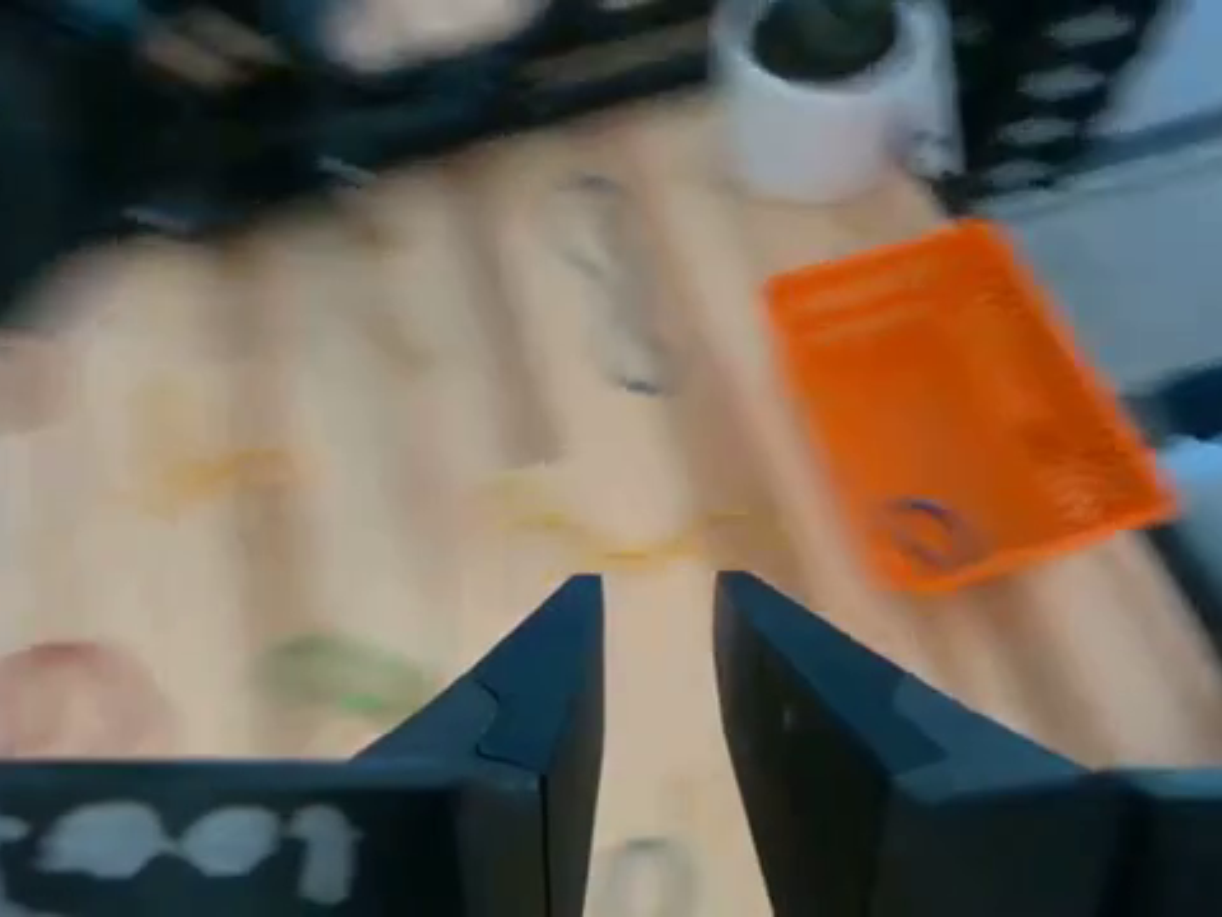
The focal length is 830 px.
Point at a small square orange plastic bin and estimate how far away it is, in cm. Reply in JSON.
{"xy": [989, 462], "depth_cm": 37.1}
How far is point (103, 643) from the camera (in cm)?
37.6
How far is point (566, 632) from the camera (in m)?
0.086
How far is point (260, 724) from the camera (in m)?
0.354
